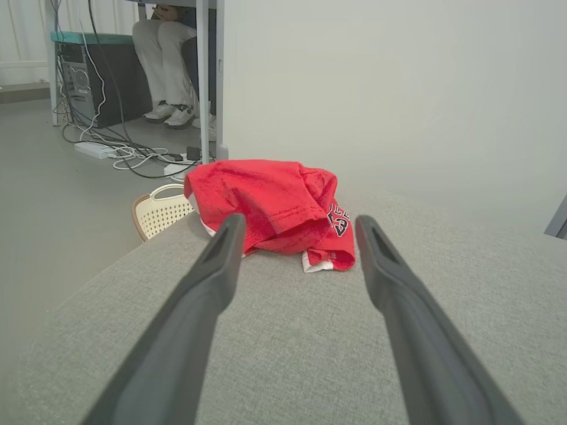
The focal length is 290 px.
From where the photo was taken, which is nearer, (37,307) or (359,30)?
(359,30)

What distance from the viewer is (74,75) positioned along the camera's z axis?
1.718 meters

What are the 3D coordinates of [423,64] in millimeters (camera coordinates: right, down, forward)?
(334, -354, 647)

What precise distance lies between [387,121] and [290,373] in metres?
0.691

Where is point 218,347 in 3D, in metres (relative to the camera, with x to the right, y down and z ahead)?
(-0.050, 0.105, 0.231)

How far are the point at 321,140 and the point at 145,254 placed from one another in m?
0.642

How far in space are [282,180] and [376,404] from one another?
211 millimetres

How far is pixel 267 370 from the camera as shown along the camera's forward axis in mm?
218

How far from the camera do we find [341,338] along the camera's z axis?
0.780 ft

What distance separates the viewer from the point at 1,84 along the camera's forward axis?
2285 mm

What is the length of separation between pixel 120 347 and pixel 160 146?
1631 millimetres

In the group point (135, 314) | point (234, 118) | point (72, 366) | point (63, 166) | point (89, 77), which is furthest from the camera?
point (89, 77)

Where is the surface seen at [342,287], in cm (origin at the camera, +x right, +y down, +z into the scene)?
(5.8, 7.4, 28.3)

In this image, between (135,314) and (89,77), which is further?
(89,77)

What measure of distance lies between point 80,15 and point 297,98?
208.6 centimetres

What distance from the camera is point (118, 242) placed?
97.6 centimetres

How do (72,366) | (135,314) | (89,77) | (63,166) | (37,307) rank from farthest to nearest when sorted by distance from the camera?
(89,77)
(63,166)
(37,307)
(135,314)
(72,366)

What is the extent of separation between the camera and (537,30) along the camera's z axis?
0.519 m

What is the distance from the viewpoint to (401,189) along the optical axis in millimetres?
790

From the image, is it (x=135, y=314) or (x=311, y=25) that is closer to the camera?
(x=135, y=314)

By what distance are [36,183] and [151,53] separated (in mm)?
1116

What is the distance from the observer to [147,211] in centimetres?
84.5

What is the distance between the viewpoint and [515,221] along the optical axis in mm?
676
